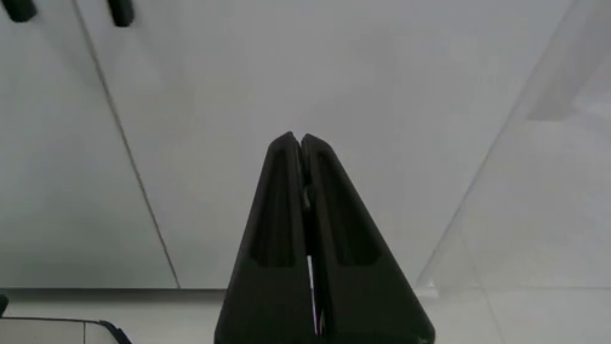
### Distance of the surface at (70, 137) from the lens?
37.4 cm

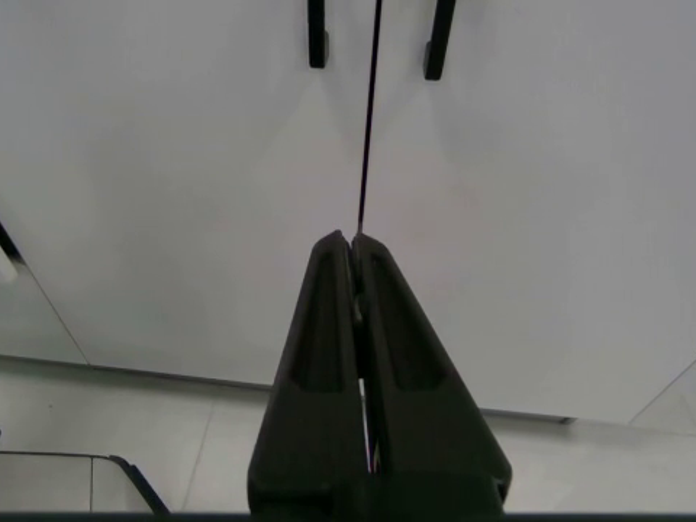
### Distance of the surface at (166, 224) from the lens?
46.7 cm

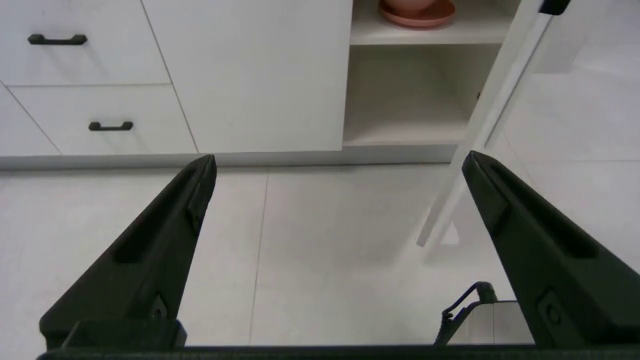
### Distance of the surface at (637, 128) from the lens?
112.9 cm

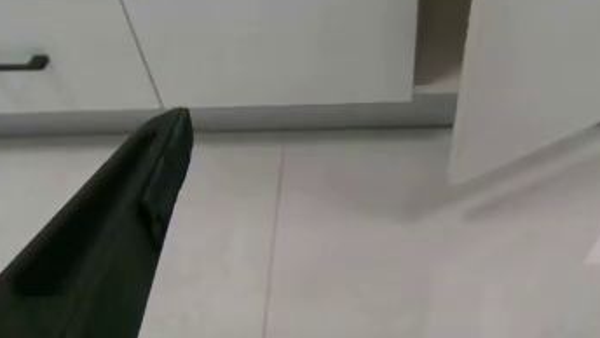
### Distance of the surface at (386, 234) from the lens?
82.3 cm

